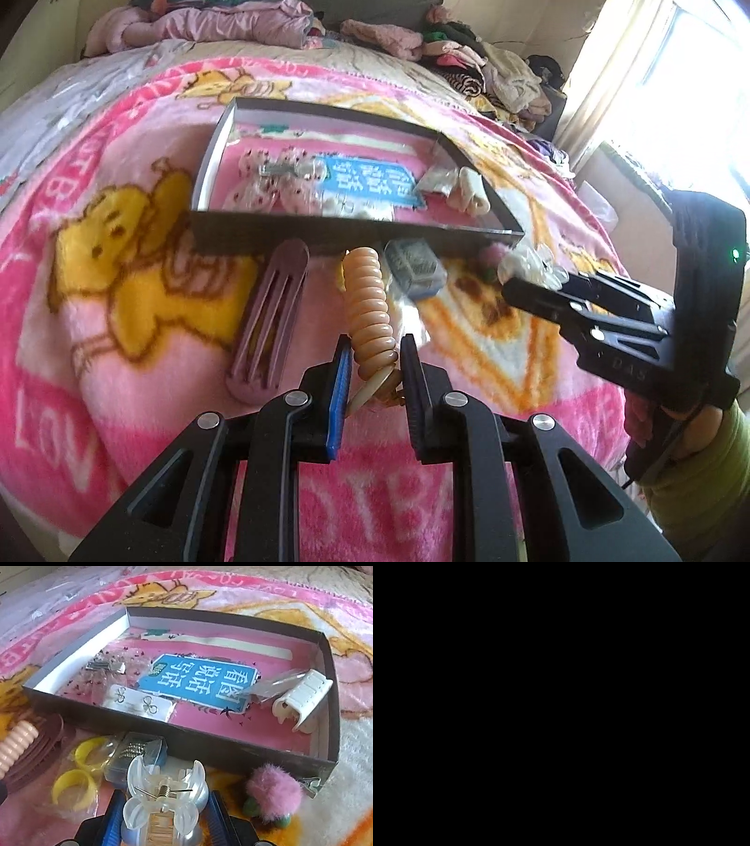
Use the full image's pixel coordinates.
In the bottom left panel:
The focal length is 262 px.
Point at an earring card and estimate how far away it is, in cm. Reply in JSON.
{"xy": [139, 705], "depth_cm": 23.4}
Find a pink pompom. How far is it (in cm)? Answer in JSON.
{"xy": [275, 792], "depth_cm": 15.1}
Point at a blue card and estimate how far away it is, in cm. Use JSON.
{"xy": [202, 680], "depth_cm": 27.6}
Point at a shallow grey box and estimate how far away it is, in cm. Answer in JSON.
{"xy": [181, 738], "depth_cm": 19.0}
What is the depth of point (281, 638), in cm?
31.2
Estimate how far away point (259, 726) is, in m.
0.226
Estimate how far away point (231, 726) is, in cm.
22.9
